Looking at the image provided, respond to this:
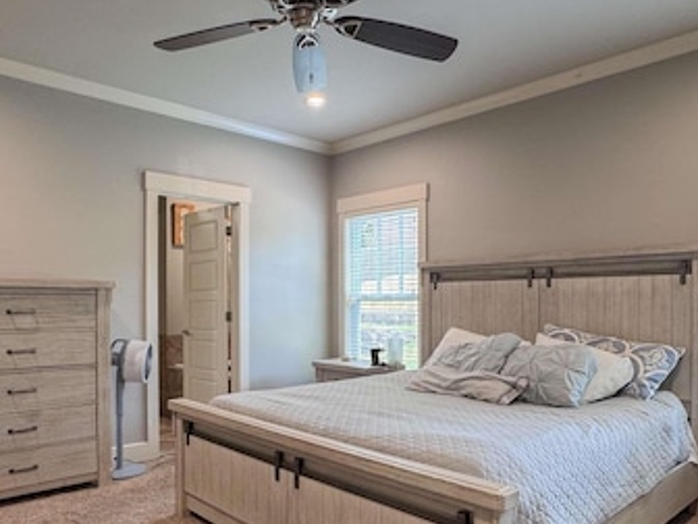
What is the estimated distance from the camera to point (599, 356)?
302 centimetres

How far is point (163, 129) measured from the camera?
4621 millimetres

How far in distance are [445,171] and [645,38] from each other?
65.9 inches

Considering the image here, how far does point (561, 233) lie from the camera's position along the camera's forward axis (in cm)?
390

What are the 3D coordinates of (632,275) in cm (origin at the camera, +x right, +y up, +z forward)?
(172, -9, 342)

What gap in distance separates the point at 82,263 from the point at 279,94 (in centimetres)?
186

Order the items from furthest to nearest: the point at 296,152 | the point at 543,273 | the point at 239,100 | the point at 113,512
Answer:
1. the point at 296,152
2. the point at 239,100
3. the point at 543,273
4. the point at 113,512

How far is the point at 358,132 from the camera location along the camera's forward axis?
531cm

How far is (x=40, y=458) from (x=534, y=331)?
3.23m

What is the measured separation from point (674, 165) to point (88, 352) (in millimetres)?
3763

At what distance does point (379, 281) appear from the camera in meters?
5.23

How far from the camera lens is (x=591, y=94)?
12.6ft

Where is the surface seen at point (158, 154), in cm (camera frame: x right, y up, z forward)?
(-145, 79, 457)

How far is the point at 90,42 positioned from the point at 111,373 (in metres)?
2.02

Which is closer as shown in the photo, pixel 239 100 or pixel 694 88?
pixel 694 88

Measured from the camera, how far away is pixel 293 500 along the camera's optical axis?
7.53ft

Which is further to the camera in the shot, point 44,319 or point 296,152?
point 296,152

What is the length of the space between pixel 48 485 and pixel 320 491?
7.19 feet

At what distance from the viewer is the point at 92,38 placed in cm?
355

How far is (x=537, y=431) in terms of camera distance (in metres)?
2.14

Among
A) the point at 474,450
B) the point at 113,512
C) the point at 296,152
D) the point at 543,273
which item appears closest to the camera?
the point at 474,450

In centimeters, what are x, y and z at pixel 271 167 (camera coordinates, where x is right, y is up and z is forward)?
(-69, 81, 529)
